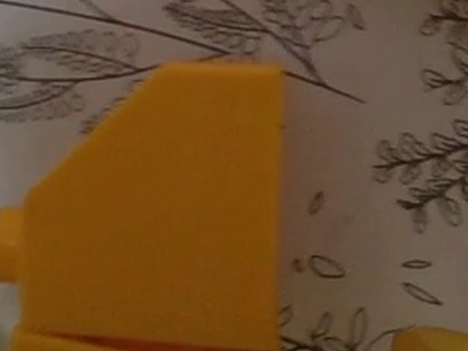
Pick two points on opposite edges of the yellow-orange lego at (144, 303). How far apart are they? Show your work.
Actual size: about 2.9 cm
Endpoints: (19, 302), (276, 306)
Size in the image = sqrt((276 - 19)^2 + (306 - 302)^2) = 257 px
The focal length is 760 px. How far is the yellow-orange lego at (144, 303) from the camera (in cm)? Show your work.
Distance = focal length * actual size / size in the image = 760 * 2.9 / 257 = 8.6 cm
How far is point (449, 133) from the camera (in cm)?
10.8
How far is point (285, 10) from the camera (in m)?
0.11
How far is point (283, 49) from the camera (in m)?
0.11
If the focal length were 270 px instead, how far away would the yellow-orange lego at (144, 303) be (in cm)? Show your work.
Distance = focal length * actual size / size in the image = 270 * 2.9 / 257 = 3.0 cm
